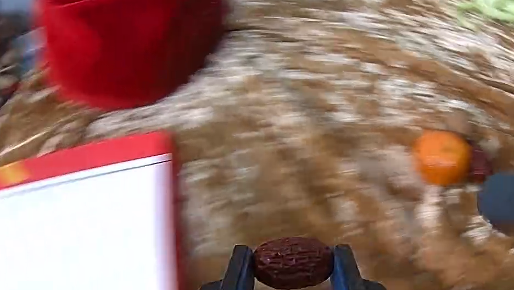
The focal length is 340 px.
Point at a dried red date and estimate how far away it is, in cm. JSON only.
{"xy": [290, 262], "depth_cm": 10.8}
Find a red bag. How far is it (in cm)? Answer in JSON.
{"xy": [132, 21], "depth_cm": 19.2}
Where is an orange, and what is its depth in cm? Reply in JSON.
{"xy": [442, 157], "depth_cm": 18.7}
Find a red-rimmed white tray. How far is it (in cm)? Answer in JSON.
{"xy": [49, 159], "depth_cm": 18.9}
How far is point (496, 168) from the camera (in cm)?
20.0
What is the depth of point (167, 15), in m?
0.20
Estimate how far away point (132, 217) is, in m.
0.19
